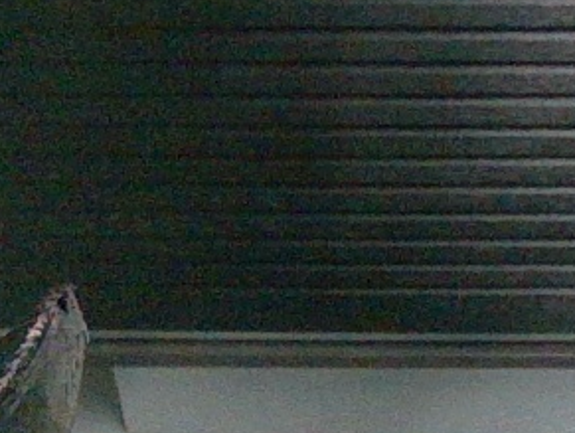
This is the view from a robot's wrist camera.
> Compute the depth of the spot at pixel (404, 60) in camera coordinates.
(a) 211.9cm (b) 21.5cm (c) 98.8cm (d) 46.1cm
d
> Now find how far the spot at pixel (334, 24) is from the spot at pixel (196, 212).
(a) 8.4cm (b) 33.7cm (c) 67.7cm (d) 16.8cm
d
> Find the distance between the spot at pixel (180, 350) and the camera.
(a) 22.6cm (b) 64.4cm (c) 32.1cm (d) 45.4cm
b
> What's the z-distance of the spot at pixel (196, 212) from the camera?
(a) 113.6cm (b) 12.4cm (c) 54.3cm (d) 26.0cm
c
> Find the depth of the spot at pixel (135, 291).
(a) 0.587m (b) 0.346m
a
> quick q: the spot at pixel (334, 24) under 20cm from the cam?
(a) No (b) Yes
a
